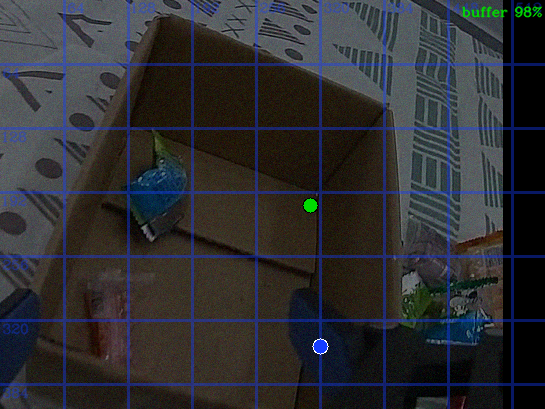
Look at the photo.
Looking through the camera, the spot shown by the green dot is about 363 millimetres away.
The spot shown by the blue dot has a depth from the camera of 119 millimetres.
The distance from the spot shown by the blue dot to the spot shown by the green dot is 247 millimetres.
